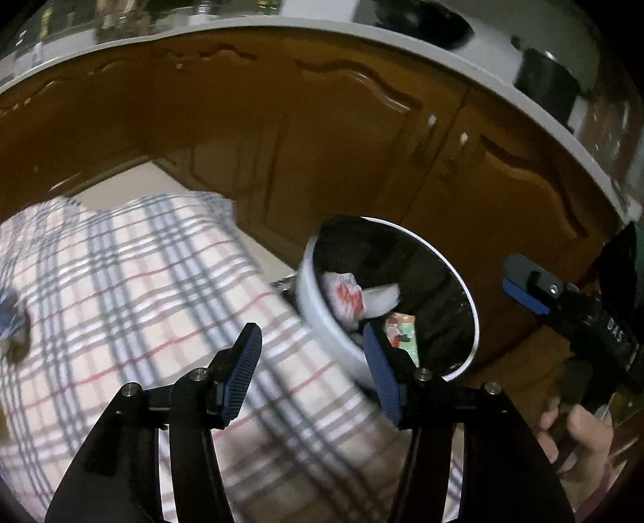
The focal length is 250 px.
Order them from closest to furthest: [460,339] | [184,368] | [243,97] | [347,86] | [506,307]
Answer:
[184,368]
[460,339]
[347,86]
[506,307]
[243,97]

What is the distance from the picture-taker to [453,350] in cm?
22.8

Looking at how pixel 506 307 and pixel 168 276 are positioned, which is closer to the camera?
pixel 168 276

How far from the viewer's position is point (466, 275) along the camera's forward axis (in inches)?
19.87

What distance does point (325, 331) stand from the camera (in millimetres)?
175

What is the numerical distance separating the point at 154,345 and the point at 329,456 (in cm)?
15.0

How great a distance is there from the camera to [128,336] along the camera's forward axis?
15.2cm

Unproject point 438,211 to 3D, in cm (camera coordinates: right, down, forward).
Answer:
(27.3, -11.5, 47.4)

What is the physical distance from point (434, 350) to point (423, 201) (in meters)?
0.34

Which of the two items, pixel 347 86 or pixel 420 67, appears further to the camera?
pixel 347 86

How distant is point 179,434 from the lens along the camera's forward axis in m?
0.05

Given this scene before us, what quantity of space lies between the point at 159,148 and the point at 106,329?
124.2 cm

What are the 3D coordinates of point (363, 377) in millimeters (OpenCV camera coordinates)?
(39, 84, 168)

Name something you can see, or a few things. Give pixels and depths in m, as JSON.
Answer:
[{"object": "checked pillow", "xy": [133, 281], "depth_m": 0.183}, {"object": "paper", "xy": [346, 295], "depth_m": 0.269}, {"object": "bin", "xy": [318, 305], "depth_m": 0.181}, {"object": "block", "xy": [382, 297], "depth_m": 0.304}, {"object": "green packet", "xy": [400, 330], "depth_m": 0.308}]

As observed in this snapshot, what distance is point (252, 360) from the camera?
4.14 inches

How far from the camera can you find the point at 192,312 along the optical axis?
18.2cm

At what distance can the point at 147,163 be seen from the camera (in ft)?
3.70

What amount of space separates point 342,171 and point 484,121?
1.134 feet
